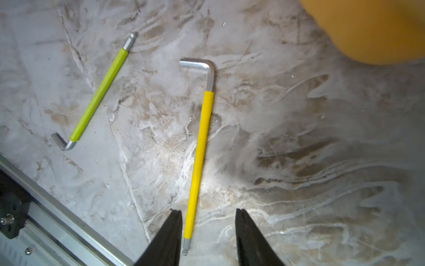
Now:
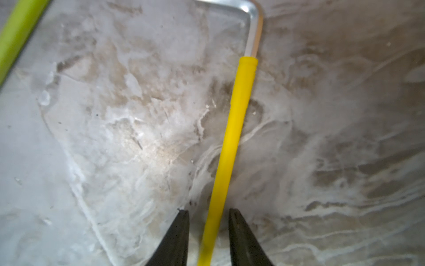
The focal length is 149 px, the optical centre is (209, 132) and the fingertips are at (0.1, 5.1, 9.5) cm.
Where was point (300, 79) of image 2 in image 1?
[241, 100]
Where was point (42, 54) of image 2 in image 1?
[112, 96]
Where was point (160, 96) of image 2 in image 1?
[165, 113]
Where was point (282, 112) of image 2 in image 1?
[232, 120]
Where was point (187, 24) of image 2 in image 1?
[179, 76]
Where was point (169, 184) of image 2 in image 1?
[170, 164]
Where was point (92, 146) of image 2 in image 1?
[132, 142]
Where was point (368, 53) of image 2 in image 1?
[280, 82]
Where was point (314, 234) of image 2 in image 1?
[263, 202]
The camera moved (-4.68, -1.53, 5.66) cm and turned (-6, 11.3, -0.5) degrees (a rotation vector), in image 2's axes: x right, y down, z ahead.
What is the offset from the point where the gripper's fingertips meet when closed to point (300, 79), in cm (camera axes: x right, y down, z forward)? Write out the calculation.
Match in image 1: (241, 100)
Lens distortion: small
Without the rotation = (241, 100) rotated by (6, -11.3, 0.5) degrees = (212, 84)
Disparity in x = 212 - 300 = -88 px
Pixels from centre = 212 - 209 = 3 px
Depth = (focal length * move right - pixels from centre * move ahead) / disparity = (149 * (-4.68) - 3 * 5.66) / (-88) = (-697.32 - 16.98) / (-88) = -714.3 / (-88) = 8.1 cm
Right of the camera ≈ 4.9 cm
Down from the camera ≈ -2.7 cm
Offset = (right, down, depth) - fingertips = (4.9, -2.7, 8.1) - (0.1, 5.1, 9.5) = (4.8, -7.8, -1.4) cm
Would the fingertips close on that exact spot? no
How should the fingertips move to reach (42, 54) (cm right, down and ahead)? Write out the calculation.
Match in image 1: (112, 96)
Lens distortion: small
Without the rotation = (112, 96) rotated by (6, -11.3, 0.5) degrees = (59, 70)
Disparity in x = 59 - 42 = 17 px
Pixels from centre = 59 - 209 = -150 px
Depth = (focal length * move right - pixels from centre * move ahead) / disparity = (149 * (-4.68) - (-150) * 5.66) / 17 = (-697.32 - (-849)) / 17 = 151.68 / 17 = 8.9 cm
Right of the camera ≈ -10.0 cm
Down from the camera ≈ -4.3 cm
Offset = (right, down, depth) - fingertips = (-10.0, -4.3, 8.9) - (0.1, 5.1, 9.5) = (-10.1, -9.4, -0.6) cm
Would the fingertips close on that exact spot? no
